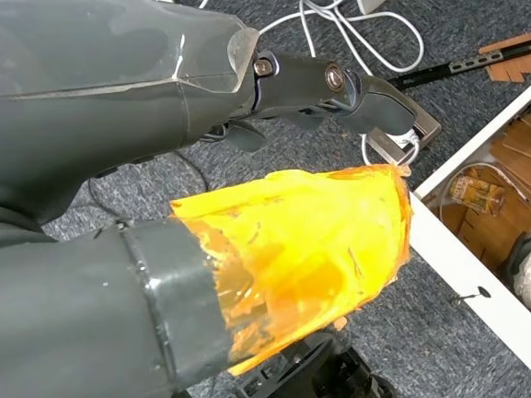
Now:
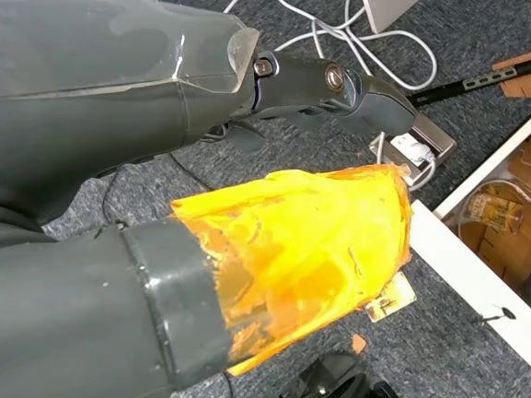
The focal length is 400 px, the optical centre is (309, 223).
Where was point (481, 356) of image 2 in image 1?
[459, 334]
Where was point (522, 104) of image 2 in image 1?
[507, 88]
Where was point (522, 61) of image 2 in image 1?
[508, 45]
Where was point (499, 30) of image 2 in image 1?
[487, 14]
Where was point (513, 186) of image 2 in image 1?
[494, 169]
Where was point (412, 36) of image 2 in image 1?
[401, 18]
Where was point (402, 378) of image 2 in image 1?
[382, 355]
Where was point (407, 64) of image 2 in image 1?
[394, 46]
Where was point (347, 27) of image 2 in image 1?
[335, 7]
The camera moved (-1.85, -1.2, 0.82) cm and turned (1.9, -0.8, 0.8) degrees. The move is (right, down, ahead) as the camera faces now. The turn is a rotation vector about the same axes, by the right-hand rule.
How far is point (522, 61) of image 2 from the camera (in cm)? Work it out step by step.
In image 1: (508, 45)
Lens distortion: small
With the camera's turn undone = (508, 45) rotated by (-1.9, 0.8, -0.8) degrees = (510, 57)
Disparity in x = 510 - 522 = -12 px
Pixels from centre = 510 - 309 = 201 px
Depth = (focal length * move right - pixels from centre * move ahead) / disparity = (400 * (-1.85) - 201 * 0.82) / (-12) = (-740 - 164.82) / (-12) = -904.82 / (-12) = 75.4 cm
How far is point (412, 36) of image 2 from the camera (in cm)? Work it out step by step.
In image 1: (401, 18)
Lens distortion: small
With the camera's turn undone = (401, 18) rotated by (-1.9, 0.8, -0.8) degrees = (403, 33)
Disparity in x = 403 - 412 = -9 px, too small to triangulate
Depth by eye ≈ 78.4 cm
